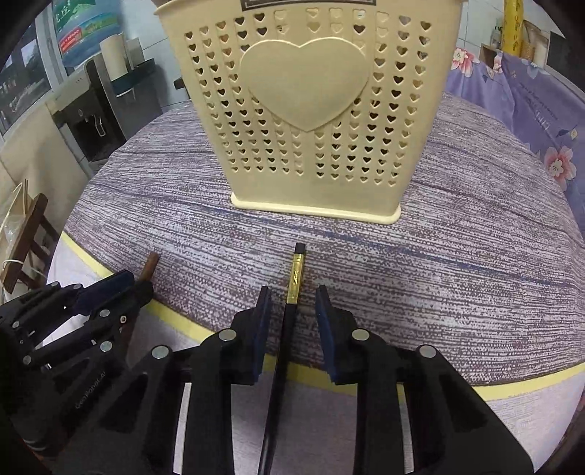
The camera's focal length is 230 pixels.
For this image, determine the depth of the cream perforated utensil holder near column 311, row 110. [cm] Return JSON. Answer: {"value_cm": 9.5}
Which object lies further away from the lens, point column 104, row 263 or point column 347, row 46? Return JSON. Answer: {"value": "point column 104, row 263"}
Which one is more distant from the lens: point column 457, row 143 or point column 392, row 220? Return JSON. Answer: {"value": "point column 457, row 143"}
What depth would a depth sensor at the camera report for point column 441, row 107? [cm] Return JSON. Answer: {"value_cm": 26.9}
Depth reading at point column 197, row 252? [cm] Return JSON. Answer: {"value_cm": 15.3}
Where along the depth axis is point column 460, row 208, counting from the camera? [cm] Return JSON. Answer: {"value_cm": 15.5}
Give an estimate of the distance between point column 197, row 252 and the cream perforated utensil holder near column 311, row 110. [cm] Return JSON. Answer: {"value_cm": 12.1}
